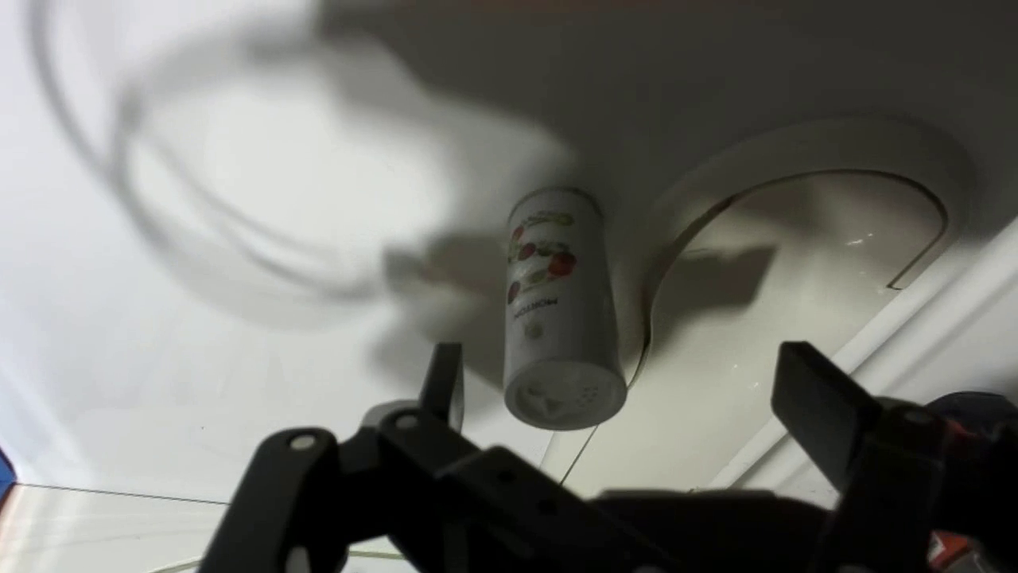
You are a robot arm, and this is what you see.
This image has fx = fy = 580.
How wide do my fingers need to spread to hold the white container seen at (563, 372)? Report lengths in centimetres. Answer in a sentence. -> For the white container seen at (563, 372), the width is 3.7 cm.
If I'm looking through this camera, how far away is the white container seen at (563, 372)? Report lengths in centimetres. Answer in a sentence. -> The camera's distance to the white container seen at (563, 372) comes out to 18.0 cm.
